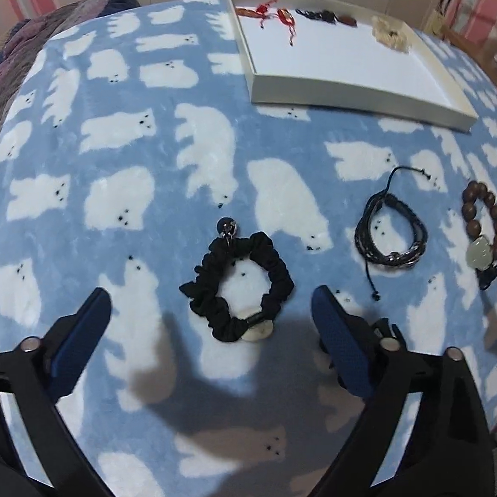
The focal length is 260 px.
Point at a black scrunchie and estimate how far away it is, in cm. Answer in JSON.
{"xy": [206, 304], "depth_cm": 15.2}
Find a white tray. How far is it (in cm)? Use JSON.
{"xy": [339, 66], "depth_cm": 25.0}
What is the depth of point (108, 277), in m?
0.170
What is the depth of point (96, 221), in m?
0.185
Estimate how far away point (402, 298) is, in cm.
15.7
